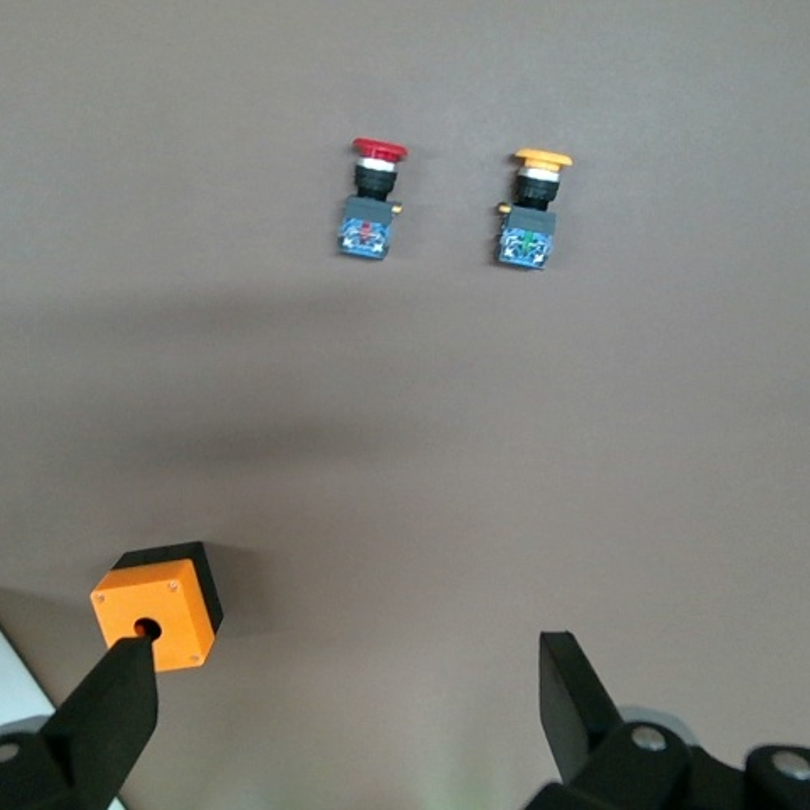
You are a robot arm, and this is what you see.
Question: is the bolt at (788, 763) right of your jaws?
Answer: Yes

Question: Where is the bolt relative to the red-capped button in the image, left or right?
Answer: Right

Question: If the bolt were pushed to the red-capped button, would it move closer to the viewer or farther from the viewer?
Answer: Farther

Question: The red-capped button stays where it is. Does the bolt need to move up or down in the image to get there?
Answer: Up

